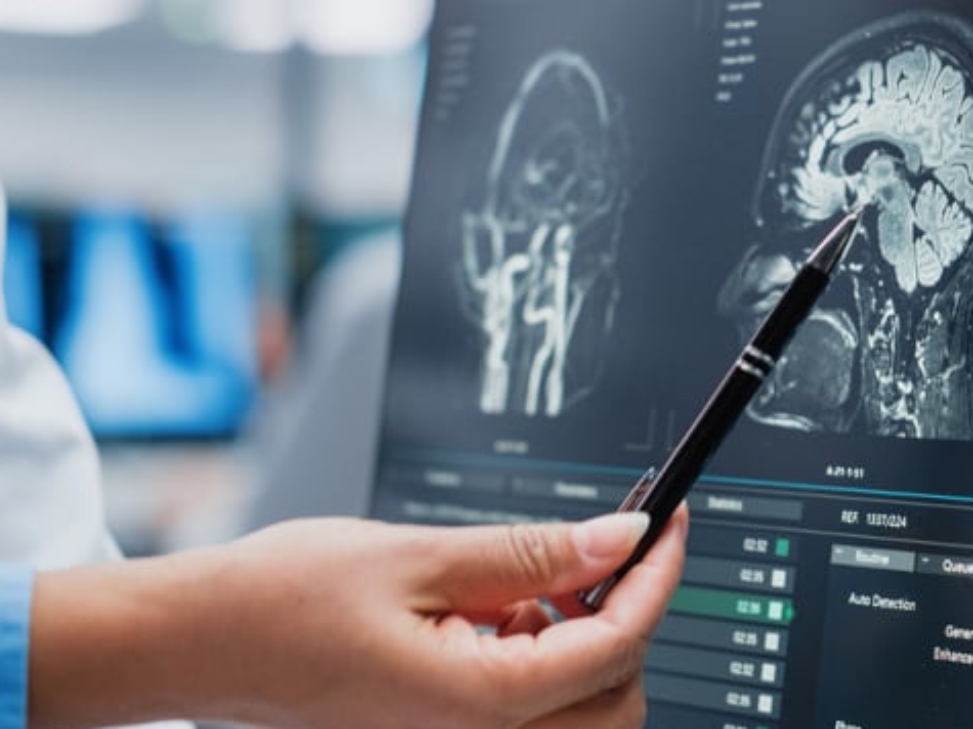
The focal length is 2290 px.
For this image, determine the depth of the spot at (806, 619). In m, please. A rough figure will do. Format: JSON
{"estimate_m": 0.66}
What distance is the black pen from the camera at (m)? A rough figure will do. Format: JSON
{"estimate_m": 0.62}
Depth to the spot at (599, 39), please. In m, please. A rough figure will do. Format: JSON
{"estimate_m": 0.74}
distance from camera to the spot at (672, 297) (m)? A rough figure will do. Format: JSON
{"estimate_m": 0.71}
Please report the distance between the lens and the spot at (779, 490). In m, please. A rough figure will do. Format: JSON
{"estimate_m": 0.67}
